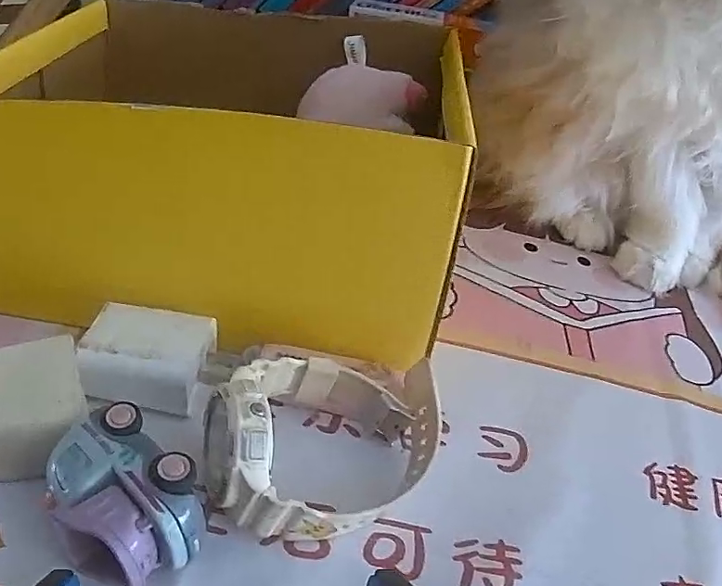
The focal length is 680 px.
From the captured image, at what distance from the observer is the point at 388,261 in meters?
0.27

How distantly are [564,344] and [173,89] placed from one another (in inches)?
11.81

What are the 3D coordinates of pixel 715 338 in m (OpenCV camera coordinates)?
(0.222, 0.018, 0.392)

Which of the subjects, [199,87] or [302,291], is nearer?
[302,291]

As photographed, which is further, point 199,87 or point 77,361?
point 199,87

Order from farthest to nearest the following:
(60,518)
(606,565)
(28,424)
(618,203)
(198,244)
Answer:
(618,203) → (198,244) → (606,565) → (28,424) → (60,518)

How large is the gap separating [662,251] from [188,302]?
0.30 m

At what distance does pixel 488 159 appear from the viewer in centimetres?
43.2

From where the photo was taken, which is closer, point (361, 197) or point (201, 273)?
point (361, 197)

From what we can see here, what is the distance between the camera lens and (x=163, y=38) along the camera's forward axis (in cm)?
43.2

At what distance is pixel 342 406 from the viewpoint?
0.28 metres

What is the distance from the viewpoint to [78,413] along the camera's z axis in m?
0.23

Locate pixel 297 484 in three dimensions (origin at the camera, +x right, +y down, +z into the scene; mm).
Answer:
(-23, 72, 255)

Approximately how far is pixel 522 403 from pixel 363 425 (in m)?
0.08

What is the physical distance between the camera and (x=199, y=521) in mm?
204

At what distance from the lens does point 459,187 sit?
254 millimetres

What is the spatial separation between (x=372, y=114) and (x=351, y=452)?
204 mm

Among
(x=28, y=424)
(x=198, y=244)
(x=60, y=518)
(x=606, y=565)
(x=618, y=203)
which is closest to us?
(x=60, y=518)

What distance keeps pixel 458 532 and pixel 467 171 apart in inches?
5.22

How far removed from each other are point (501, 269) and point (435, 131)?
90 millimetres

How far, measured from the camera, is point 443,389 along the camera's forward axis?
313 millimetres

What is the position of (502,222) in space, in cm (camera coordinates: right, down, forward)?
(9.5, -4.8, 45.6)

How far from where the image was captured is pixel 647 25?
32.4 centimetres
